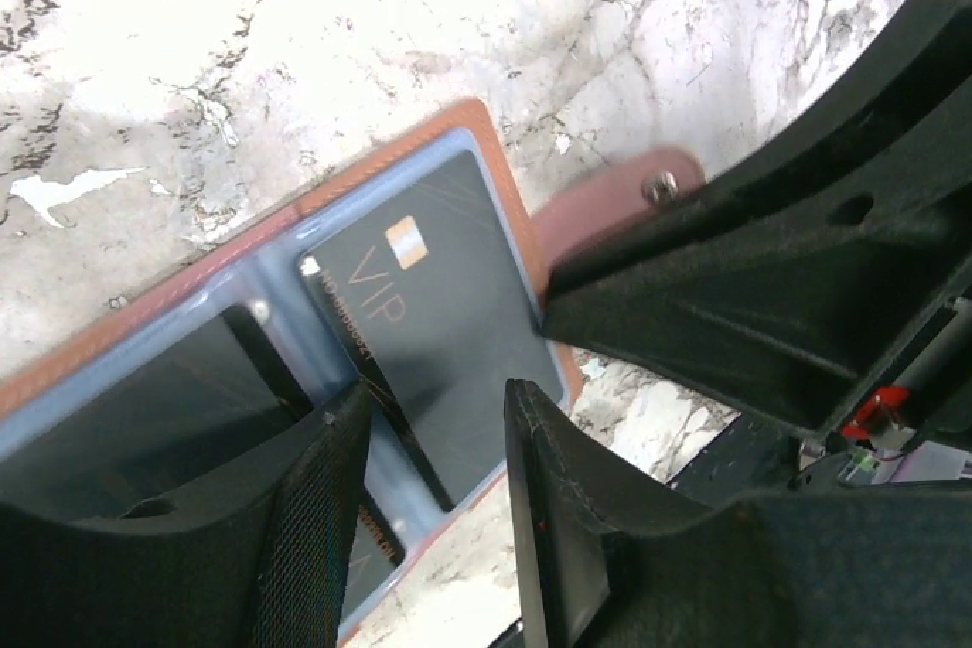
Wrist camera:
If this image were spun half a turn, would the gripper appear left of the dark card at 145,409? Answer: yes
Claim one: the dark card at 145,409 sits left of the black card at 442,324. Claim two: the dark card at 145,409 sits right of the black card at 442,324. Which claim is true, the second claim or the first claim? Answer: the first claim
